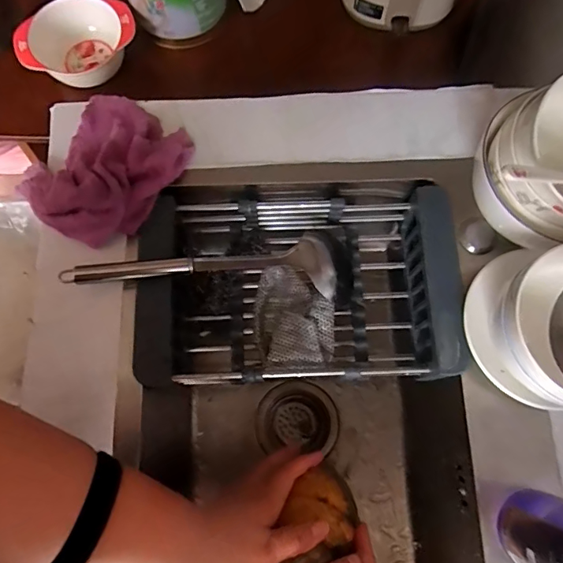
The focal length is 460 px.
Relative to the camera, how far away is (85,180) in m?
0.451

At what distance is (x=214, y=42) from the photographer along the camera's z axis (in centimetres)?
63.0

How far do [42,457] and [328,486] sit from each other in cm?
27.2

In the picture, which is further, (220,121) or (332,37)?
(332,37)

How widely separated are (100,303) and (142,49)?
0.378 meters

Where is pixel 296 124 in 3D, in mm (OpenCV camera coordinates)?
(18, -180, 533)

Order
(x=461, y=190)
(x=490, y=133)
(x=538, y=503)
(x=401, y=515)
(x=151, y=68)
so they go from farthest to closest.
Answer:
(x=151, y=68), (x=401, y=515), (x=461, y=190), (x=490, y=133), (x=538, y=503)

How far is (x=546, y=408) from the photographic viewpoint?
42.2 centimetres

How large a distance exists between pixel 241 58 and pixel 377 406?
520 millimetres

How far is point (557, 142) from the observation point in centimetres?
43.6

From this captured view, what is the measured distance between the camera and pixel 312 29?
65.0 centimetres

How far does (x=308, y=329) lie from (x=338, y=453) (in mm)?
217

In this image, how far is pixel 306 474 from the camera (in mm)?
454

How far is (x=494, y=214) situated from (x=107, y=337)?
1.317ft

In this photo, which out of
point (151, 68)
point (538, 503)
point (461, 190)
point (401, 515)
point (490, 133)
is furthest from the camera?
point (151, 68)

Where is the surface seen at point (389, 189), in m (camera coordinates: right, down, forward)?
(0.120, -0.102, 0.516)

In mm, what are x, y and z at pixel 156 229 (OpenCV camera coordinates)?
(-134, -55, 498)

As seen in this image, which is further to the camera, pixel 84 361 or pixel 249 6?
pixel 249 6

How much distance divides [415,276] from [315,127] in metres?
0.206

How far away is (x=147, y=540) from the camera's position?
0.318m

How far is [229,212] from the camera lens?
518mm

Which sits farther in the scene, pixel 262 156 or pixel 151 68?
pixel 151 68

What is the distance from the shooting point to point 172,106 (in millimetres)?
530
